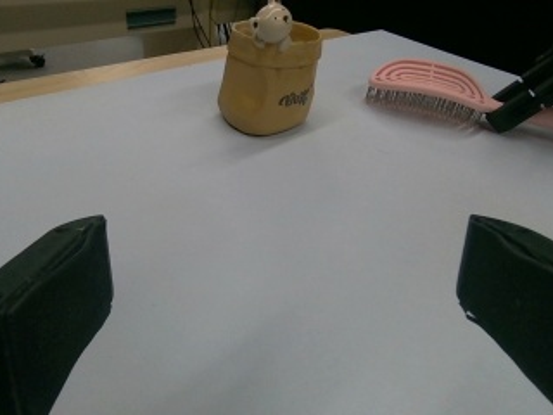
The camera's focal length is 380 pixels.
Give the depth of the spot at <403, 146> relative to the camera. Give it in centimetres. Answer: 35.0 cm
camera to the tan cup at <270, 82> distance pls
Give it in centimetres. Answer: 29.4 cm
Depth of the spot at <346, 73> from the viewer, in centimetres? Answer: 47.9 cm
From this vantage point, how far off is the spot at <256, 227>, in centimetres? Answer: 23.8 cm
